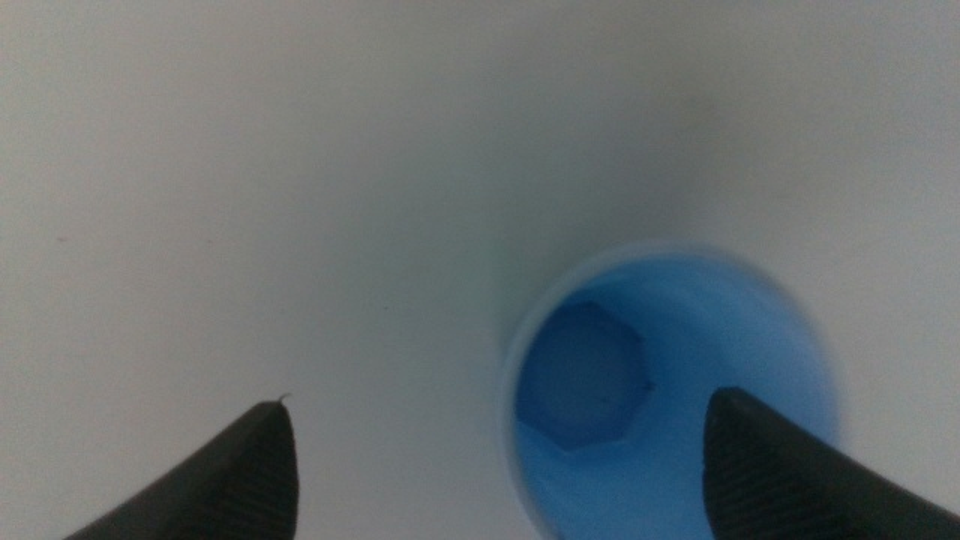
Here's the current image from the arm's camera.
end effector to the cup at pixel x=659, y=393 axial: 3.1 inches
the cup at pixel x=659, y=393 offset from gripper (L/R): 2.0 inches to the right
